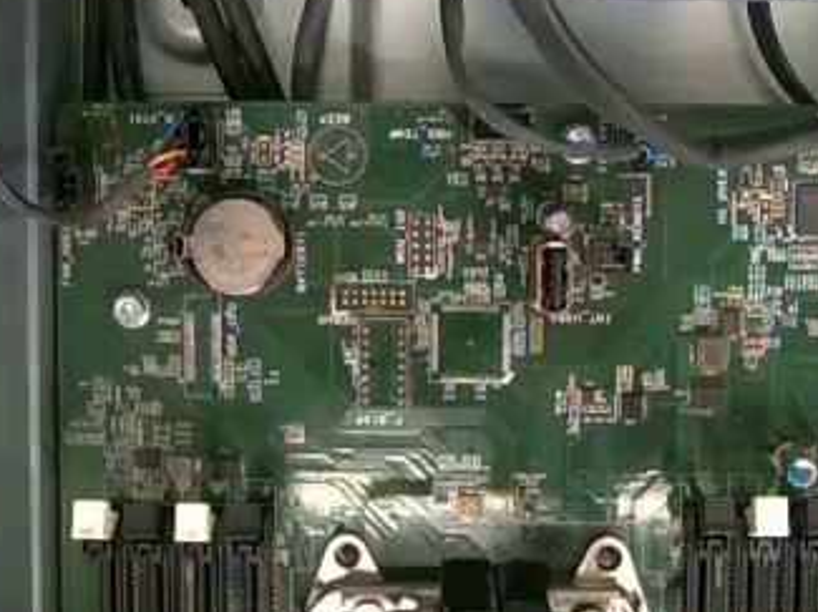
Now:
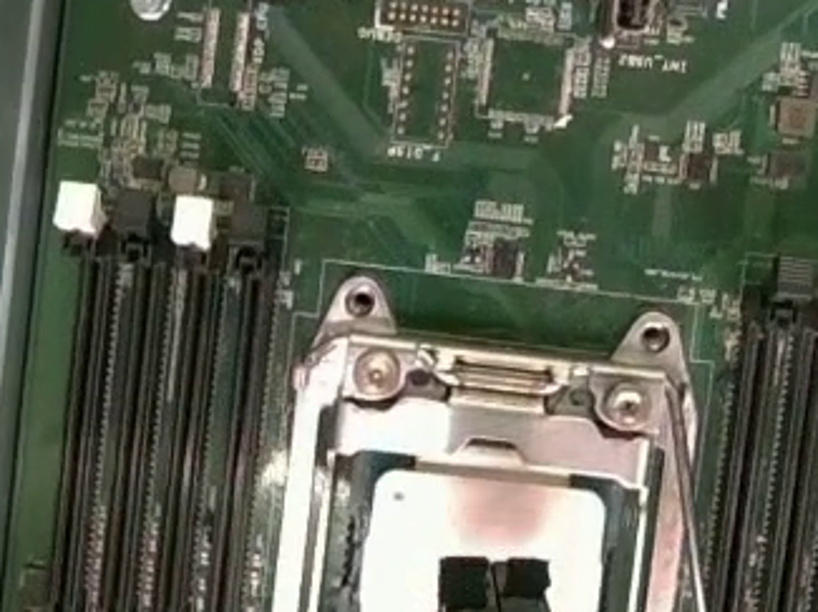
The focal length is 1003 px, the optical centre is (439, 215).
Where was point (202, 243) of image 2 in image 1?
[202, 538]
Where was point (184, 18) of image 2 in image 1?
[164, 323]
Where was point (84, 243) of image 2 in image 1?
[100, 546]
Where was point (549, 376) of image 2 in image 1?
hidden
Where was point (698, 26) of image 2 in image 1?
[617, 281]
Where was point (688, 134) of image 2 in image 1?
[619, 377]
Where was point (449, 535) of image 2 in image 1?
out of view
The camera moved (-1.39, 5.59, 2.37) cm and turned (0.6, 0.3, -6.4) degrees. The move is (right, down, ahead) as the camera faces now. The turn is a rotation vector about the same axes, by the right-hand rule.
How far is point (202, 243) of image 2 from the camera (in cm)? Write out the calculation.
Same point in image 1: (202, 538)
Lens distortion: small
Without the rotation = (202, 538) rotated by (-0.6, -0.3, 6.4) degrees = (160, 521)
Disparity in y = 521 - 243 = 278 px
Pixels from centre = 521 - 215 = 306 px
Depth = (focal length * move down - pixels from centre * move ahead) / disparity = (1003 * 5.59 - 306 * 2.37) / 278 = (5606.77 - 725.22) / 278 = 4881.55 / 278 = 17.6 cm
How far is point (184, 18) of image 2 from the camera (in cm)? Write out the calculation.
Same point in image 1: (164, 323)
Lens distortion: small
Without the rotation = (164, 323) rotated by (-0.6, -0.3, 6.4) degrees = (147, 302)
Disparity in y = 302 - 18 = 284 px
Pixels from centre = 302 - 215 = 87 px
Depth = (focal length * move down - pixels from centre * move ahead) / disparity = (1003 * 5.59 - 87 * 2.37) / 284 = (5606.77 - 206.19) / 284 = 5400.58 / 284 = 19.0 cm
